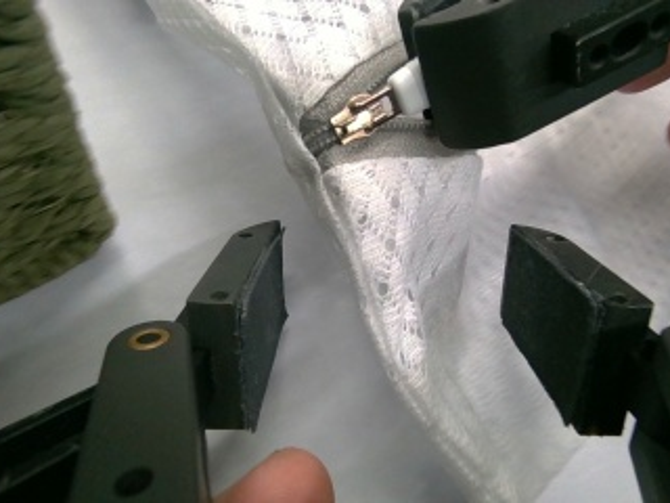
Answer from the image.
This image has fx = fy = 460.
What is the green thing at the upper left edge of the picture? It's something woven from thick green strands, perhaps a basket or a mat.
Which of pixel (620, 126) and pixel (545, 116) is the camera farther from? pixel (620, 126)
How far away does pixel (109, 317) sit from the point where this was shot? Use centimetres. 10.2
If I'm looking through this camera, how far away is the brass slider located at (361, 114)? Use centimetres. 8.3
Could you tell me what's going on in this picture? Black gripper jaws are positioned around a piece of white mesh fabric with a grey zipper, while another black gripper holds the zipper's pull, with a green woven item off to the side and a fingertip showing at the bottom.
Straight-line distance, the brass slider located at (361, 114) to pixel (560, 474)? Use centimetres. 9.8
